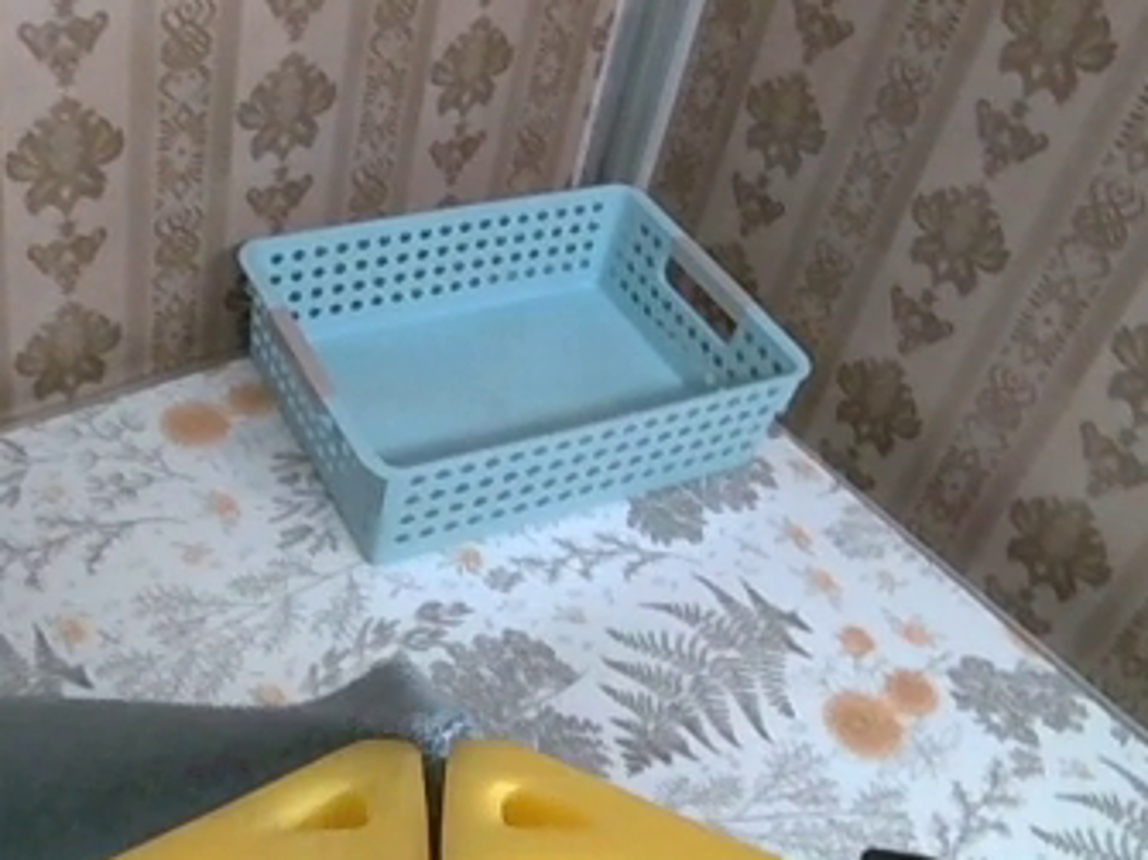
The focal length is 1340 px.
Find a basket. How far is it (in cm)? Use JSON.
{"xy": [553, 464], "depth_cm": 74.3}
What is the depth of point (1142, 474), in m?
0.738
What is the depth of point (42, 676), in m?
0.648
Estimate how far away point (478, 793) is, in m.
0.081
